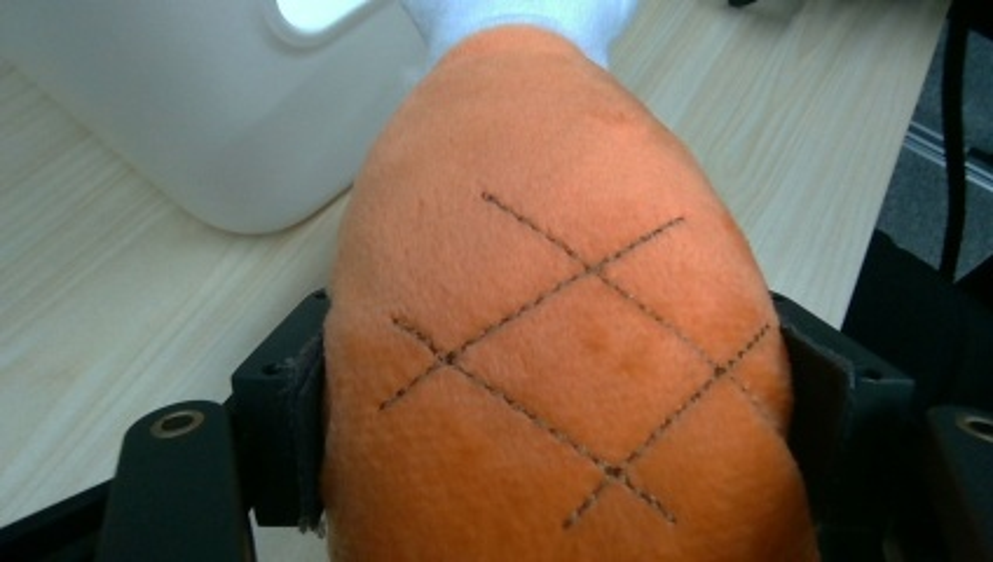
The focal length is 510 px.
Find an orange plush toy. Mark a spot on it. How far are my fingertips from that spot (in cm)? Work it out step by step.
Where the fingertips would meet: at (540, 315), depth ≈ 11.4 cm
Orange plush toy: at (560, 368), depth ≈ 6.1 cm
Forward = object depth − fingertip depth = 6.1 − 11.4 = -5.3 cm
Right of the fingertips ≈ -0.2 cm
Down from the fingertips ≈ 0.3 cm
Total distance = √(forward² + right² + down²) = √((-5.3)² + (-0.2)² + 0.3²) = 5.3 cm
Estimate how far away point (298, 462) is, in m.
0.067
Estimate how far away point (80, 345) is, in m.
0.183
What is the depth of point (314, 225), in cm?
21.1
